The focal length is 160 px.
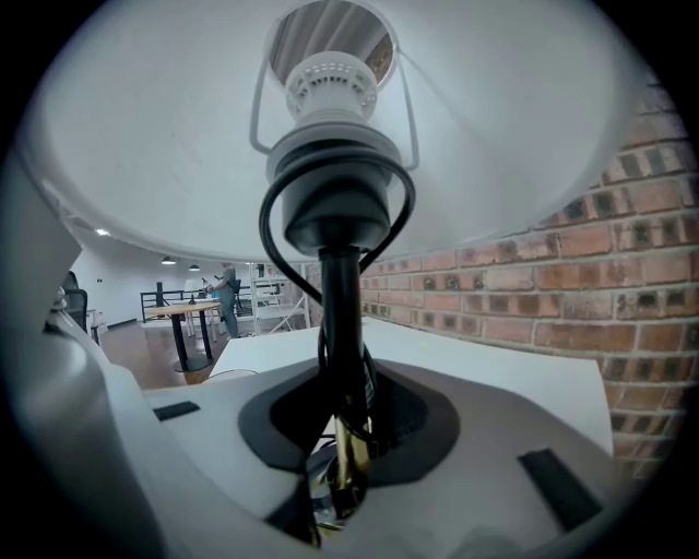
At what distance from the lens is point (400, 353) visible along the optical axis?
376 mm

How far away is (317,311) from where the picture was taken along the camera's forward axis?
1596 millimetres

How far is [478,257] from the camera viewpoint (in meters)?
0.341

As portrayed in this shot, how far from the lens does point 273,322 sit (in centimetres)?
258.5

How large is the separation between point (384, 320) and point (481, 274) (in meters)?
0.427

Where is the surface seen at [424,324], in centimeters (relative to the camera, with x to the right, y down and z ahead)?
(24.3, 16.1, 49.9)

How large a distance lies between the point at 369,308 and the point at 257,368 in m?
0.555

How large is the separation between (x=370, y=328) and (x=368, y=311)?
18.4 centimetres

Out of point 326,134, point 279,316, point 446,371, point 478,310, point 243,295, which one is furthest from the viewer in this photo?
point 243,295

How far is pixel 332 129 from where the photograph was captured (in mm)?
66

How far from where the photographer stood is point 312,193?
65 millimetres

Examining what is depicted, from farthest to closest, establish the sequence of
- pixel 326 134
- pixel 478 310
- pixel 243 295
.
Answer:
pixel 243 295 > pixel 478 310 > pixel 326 134

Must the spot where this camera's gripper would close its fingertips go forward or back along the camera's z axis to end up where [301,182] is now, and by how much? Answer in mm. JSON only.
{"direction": "back", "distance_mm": 40}

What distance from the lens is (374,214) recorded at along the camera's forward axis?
69mm

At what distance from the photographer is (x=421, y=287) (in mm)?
510

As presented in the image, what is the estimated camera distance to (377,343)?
0.454 metres

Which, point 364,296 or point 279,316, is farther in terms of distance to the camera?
point 279,316

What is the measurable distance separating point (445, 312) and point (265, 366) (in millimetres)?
497

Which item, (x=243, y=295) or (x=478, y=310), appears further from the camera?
(x=243, y=295)

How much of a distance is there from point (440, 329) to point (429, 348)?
0.340 ft

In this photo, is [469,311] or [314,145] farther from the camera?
[469,311]

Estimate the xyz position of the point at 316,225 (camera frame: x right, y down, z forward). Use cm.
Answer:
(-1.5, -2.2, 6.8)

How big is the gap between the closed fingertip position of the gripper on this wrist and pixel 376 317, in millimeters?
654

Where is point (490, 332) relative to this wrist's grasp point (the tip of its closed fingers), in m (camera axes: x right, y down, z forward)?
(0.348, 0.085, 0.207)

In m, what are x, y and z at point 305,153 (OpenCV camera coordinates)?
(-0.022, -0.060, 0.068)

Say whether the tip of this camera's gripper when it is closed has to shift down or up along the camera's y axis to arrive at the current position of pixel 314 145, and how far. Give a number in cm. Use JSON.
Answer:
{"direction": "up", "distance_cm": 11.7}

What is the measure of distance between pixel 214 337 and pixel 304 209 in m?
3.779
